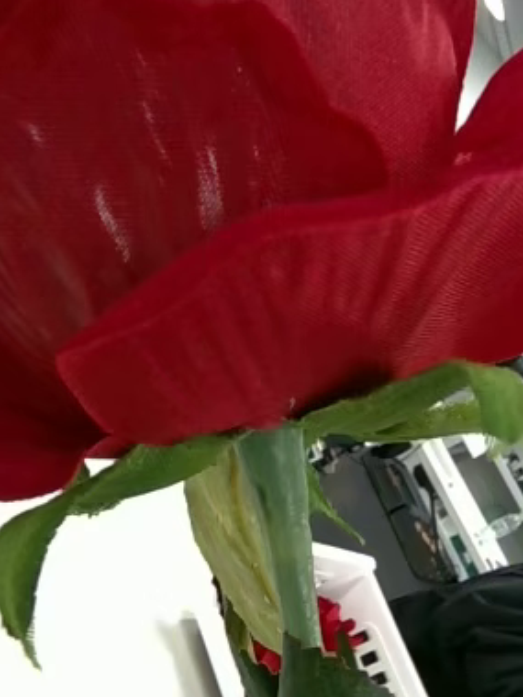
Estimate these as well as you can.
[request] What depth does the camera see the point at (167, 503) at?
[reply] I'd estimate 0.74 m.
[request] If you measured straight from the point at (76, 584) to the point at (470, 521) with a ruler, what would you get?
[reply] Looks like 2.76 m.
[request] How far does the camera sit from the point at (496, 501)?
[reply] I'd estimate 5.82 m.
[request] Please tell me the depth of the point at (456, 494) as seen from the camera.
[reply] I'd say 3.08 m.
[request] With the point at (76, 584) as zero, what's the depth of the point at (470, 521)?
[reply] Roughly 2.49 m.
